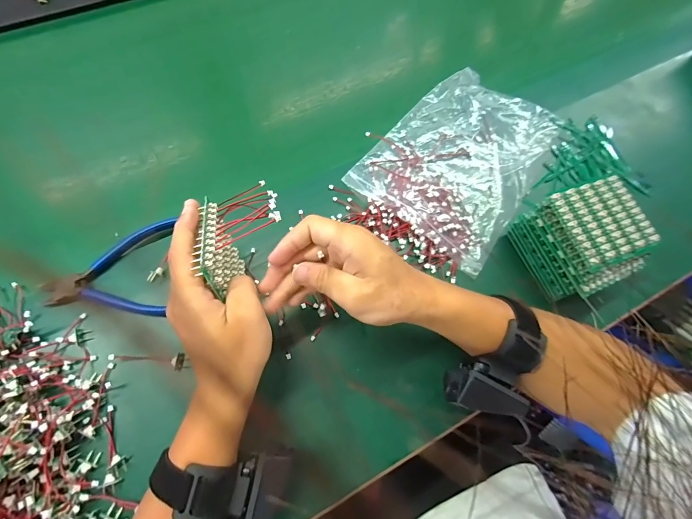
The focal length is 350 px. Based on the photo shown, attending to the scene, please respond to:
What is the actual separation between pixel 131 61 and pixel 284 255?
1.797ft

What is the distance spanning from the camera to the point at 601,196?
1.115ft

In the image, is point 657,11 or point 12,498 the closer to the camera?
point 12,498

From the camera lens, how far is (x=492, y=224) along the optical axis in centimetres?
39.2

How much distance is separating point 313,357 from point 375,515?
27.5cm

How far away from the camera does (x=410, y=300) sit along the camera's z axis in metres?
0.263

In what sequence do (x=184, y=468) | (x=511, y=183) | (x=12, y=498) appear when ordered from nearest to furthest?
(x=184, y=468) → (x=12, y=498) → (x=511, y=183)

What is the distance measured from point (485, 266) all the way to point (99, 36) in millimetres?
651

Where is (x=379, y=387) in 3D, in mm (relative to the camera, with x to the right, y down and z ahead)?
(32, 120, 330)

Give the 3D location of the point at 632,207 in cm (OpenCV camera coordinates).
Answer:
(27.4, -4.9, 33.7)

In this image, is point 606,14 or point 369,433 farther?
point 606,14

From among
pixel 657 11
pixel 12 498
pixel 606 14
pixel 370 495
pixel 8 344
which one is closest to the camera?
pixel 12 498

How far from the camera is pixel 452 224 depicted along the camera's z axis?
0.371m

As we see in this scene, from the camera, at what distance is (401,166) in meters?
0.401

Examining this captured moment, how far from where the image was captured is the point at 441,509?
0.434m

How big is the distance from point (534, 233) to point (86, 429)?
0.443 m

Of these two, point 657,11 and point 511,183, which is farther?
point 657,11

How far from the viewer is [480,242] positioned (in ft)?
1.266

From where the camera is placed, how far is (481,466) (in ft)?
1.455

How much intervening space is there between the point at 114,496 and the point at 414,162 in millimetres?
422

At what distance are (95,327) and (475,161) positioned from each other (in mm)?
440

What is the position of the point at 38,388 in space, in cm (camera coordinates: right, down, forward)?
(-26.1, 11.0, 29.9)

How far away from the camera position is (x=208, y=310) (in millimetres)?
245
